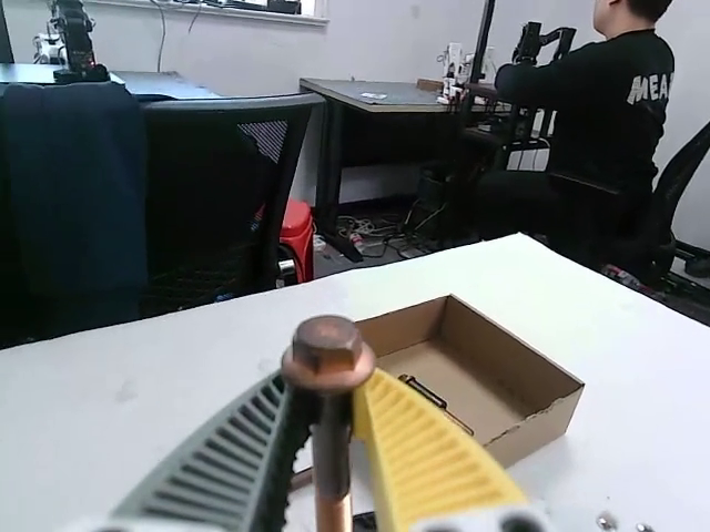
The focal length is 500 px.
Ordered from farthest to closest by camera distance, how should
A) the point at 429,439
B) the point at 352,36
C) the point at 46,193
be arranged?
1. the point at 352,36
2. the point at 46,193
3. the point at 429,439

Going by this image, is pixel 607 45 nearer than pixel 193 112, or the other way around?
pixel 193 112

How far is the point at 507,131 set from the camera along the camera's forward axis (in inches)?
77.82

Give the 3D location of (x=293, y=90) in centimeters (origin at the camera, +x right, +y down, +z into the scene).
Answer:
(-27.5, -79.0, 222.5)

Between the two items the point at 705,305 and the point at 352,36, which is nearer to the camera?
the point at 705,305

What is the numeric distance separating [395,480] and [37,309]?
0.521 m

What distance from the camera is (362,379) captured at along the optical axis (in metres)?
0.113

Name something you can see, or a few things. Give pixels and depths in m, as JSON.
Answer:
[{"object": "copper bolt", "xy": [330, 367], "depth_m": 0.111}]

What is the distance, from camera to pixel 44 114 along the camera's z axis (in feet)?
1.426

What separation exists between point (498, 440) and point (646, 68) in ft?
4.551

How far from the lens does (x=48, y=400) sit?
1.284ft

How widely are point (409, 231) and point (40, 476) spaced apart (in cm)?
236.9

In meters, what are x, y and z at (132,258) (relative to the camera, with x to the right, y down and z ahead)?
(-0.226, -0.010, 0.510)

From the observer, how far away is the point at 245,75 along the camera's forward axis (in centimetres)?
208.6

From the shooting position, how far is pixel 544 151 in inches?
80.97

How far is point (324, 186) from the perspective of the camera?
2.369 metres

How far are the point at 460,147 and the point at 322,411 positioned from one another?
2244mm

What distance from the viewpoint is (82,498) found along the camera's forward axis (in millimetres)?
320
